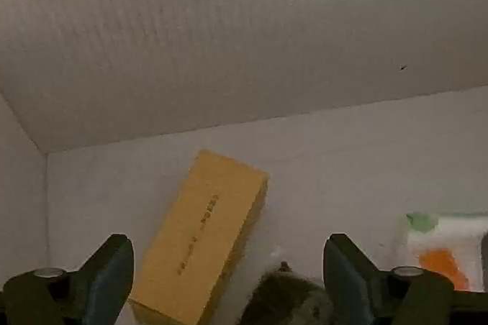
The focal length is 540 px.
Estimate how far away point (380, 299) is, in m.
0.097
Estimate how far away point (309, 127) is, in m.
0.258
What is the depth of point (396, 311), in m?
0.094
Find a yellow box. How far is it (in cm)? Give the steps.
Location: (200, 240)
Opposite edges: (161, 226), (233, 262)
Size in the image = sqrt((233 - 161)**2 + (262 - 226)**2) = 80 px
Actual size ~ 3.1 cm
Depth = focal length * actual size / size in the image = 540 * 3.1 / 80 = 20.9 cm
